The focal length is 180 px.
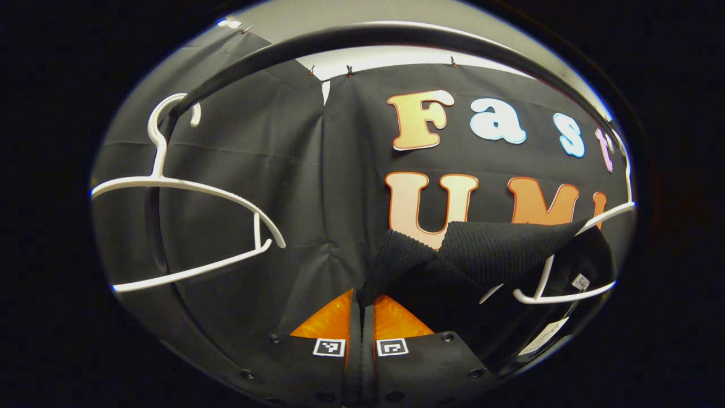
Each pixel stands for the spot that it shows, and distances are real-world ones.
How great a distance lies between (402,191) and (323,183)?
351 millimetres

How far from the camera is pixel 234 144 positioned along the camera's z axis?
42.8 cm

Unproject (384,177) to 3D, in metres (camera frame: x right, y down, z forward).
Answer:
(0.093, -0.135, 0.725)

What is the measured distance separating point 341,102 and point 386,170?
50.8cm

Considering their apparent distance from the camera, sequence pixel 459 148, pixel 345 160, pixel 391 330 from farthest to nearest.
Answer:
1. pixel 345 160
2. pixel 459 148
3. pixel 391 330

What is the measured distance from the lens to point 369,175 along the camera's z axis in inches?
30.50

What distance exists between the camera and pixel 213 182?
1.224ft

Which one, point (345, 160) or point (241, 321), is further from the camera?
point (345, 160)

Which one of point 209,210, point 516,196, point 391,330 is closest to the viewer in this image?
point 391,330

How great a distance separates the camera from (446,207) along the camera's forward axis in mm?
582

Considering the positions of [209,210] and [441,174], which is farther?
[441,174]

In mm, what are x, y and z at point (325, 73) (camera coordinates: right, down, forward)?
(-234, -970, 842)

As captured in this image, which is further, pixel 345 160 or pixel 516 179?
pixel 345 160

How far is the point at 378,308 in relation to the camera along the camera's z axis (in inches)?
4.19

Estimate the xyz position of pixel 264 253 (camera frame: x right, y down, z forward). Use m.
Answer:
(-0.333, 0.181, 0.536)

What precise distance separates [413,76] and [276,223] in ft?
3.19

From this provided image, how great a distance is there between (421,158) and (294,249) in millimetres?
631

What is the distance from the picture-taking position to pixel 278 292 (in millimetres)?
571

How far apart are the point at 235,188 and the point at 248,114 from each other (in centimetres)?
30.2

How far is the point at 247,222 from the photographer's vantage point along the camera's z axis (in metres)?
0.48

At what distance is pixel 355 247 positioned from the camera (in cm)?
79.0

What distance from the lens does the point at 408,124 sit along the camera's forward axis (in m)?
0.66

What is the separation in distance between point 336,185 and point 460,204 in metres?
0.52
